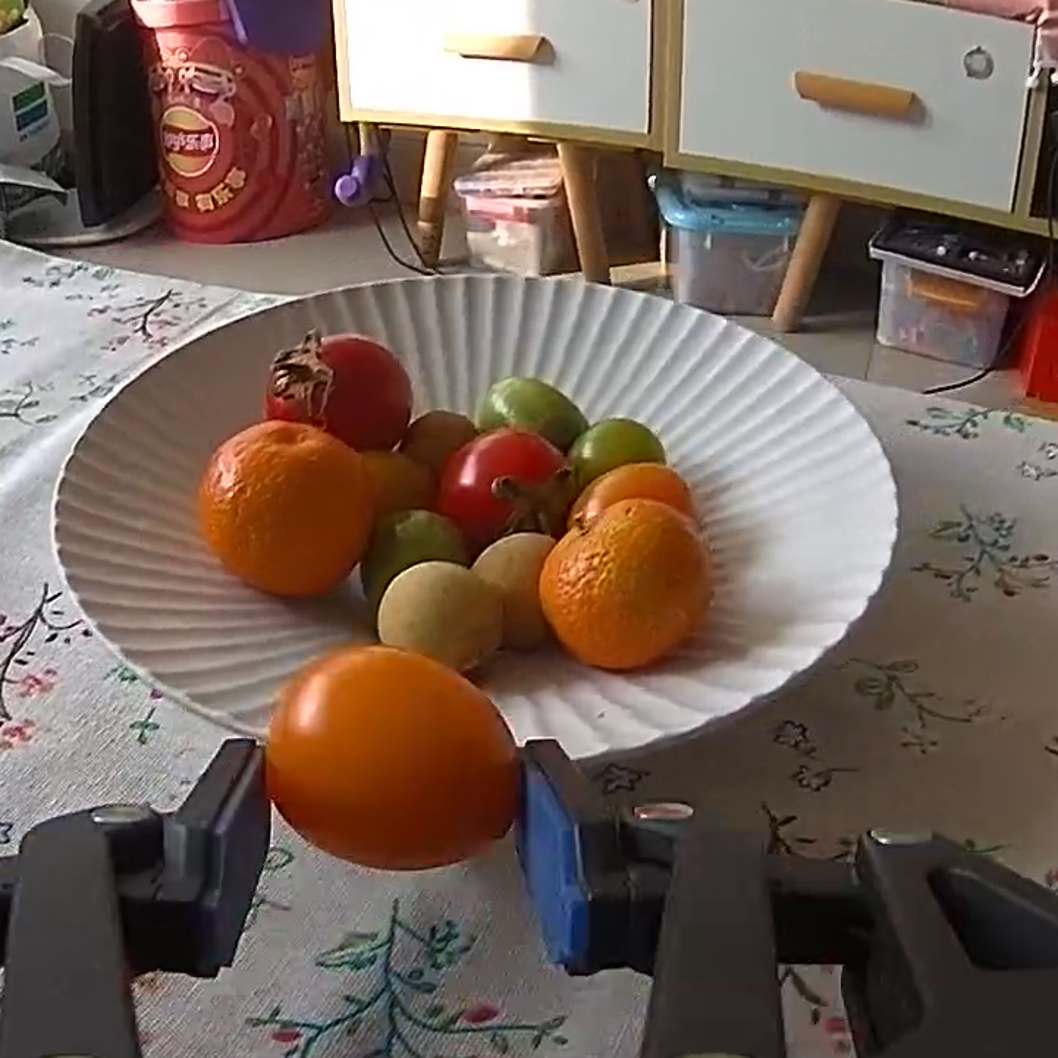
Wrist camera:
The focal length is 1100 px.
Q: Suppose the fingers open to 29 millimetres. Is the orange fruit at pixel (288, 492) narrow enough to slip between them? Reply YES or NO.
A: NO.
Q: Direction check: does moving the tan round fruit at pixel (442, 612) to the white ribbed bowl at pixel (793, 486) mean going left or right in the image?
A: Right.
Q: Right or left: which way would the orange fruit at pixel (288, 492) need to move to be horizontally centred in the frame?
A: Right.
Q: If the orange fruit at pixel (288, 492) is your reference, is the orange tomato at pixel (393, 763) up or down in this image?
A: Down.
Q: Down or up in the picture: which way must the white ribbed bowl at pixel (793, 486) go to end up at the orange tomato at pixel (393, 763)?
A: Down.
